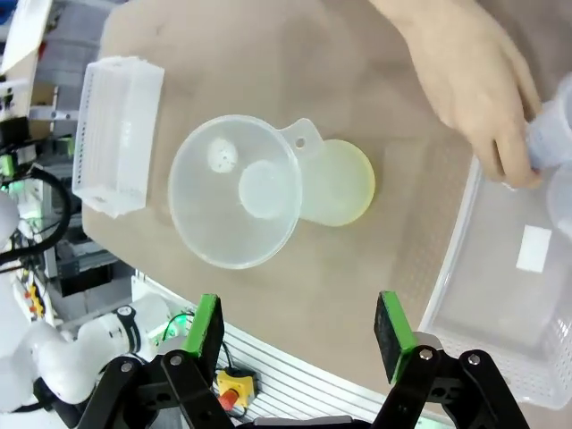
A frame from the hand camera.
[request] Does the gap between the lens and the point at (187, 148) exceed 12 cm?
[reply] Yes
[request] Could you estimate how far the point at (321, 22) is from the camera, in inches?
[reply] I'd say 14.7 in.
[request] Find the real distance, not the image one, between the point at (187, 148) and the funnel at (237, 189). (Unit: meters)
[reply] That's roughly 0.060 m.
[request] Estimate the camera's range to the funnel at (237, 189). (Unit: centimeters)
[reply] 26.2 cm, roughly.
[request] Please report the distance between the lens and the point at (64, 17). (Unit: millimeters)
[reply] 2423 mm or so.
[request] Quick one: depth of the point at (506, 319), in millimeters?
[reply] I'd say 313 mm.
